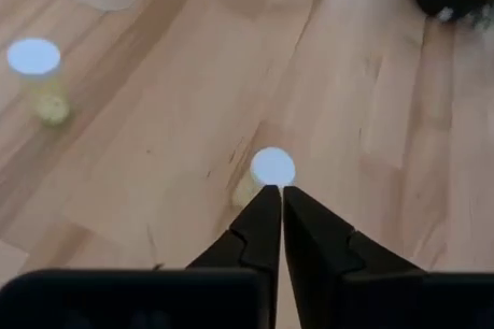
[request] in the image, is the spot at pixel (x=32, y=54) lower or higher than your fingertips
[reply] higher
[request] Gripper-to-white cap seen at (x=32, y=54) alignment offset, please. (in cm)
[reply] 13.3 cm to the left, then 3.7 cm up
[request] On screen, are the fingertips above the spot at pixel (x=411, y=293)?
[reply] yes
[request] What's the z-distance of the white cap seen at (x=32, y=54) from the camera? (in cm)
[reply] 19.3 cm
